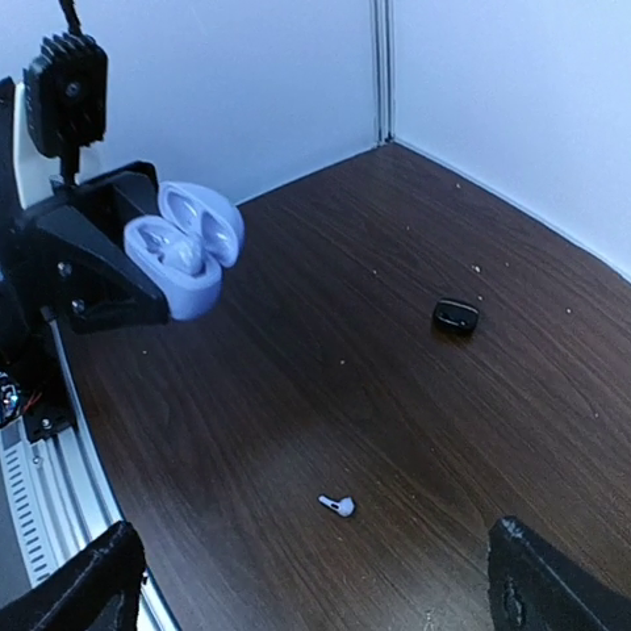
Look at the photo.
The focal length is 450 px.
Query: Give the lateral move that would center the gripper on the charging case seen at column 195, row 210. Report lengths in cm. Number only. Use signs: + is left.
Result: +4.6
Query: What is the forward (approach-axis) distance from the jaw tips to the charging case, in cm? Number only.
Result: 10.4
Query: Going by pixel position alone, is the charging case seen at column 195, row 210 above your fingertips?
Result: yes
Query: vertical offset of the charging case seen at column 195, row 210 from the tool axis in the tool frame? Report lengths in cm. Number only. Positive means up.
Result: +5.7
